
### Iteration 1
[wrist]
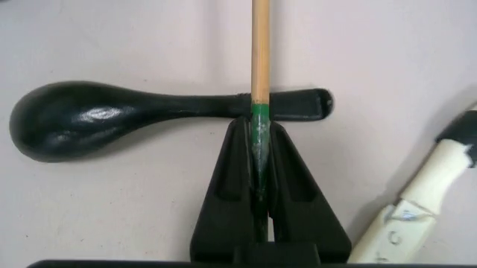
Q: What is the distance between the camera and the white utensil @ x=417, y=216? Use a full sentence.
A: The estimated depth of the white utensil @ x=417, y=216 from the camera is 14.1 cm.

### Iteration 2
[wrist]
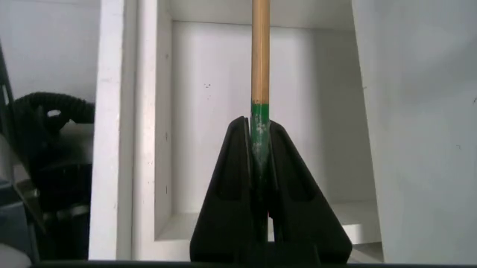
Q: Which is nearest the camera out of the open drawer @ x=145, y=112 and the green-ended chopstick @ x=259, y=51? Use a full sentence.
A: In the comparison between the open drawer @ x=145, y=112 and the green-ended chopstick @ x=259, y=51, the closer to the camera is the green-ended chopstick.
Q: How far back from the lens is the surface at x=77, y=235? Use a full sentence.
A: The surface at x=77, y=235 lies at roughly 47.2 cm from the camera.

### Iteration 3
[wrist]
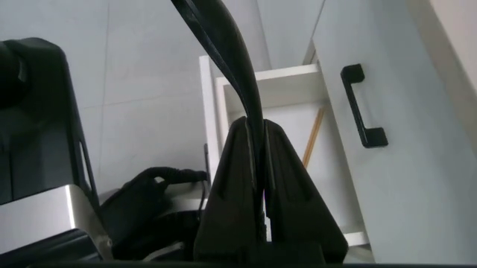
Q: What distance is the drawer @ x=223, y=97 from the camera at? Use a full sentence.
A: From the look of it, the drawer @ x=223, y=97 is 45.5 cm from the camera.
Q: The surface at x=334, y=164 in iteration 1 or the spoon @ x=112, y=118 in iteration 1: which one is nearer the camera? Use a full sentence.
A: Between the surface at x=334, y=164 in iteration 1 and the spoon @ x=112, y=118 in iteration 1, the lens is nearest to the spoon @ x=112, y=118 in iteration 1.
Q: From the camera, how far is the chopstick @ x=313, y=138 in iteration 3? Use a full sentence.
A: The chopstick @ x=313, y=138 in iteration 3 has a depth from the camera of 56.5 cm.
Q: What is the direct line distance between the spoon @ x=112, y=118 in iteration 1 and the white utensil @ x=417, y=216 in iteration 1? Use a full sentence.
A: A straight line from the spoon @ x=112, y=118 in iteration 1 to the white utensil @ x=417, y=216 in iteration 1 would be 17.6 cm long.
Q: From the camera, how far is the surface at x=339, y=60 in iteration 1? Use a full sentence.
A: The z-distance from the camera to the surface at x=339, y=60 in iteration 1 is 16.1 cm.
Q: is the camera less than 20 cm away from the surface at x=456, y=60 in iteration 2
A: yes
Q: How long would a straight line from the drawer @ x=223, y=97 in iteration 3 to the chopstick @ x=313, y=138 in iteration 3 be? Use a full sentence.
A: Between the drawer @ x=223, y=97 in iteration 3 and the chopstick @ x=313, y=138 in iteration 3, the distance is 24.4 cm.
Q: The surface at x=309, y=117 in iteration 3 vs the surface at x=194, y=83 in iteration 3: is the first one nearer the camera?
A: yes
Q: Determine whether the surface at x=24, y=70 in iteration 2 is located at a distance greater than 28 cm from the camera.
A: yes
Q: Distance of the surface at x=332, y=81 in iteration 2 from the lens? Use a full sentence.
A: From the lens, the surface at x=332, y=81 in iteration 2 is about 41.5 cm away.
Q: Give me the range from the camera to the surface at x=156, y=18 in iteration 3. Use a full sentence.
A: From the look of it, the surface at x=156, y=18 in iteration 3 is 115.1 cm from the camera.
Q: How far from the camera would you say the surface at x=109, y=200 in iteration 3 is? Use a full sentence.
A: The scene depth at the surface at x=109, y=200 in iteration 3 is 66.9 cm.
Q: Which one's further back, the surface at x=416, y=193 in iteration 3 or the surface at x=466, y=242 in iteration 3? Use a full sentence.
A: Between the surface at x=416, y=193 in iteration 3 and the surface at x=466, y=242 in iteration 3, the one lying at greater depth is the surface at x=416, y=193 in iteration 3.
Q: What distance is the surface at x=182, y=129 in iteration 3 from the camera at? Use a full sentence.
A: The camera is separated from the surface at x=182, y=129 in iteration 3 by 96.3 cm.
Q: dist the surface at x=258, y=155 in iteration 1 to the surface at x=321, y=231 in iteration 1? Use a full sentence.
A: From the surface at x=258, y=155 in iteration 1 to the surface at x=321, y=231 in iteration 1 it is 4.1 cm.
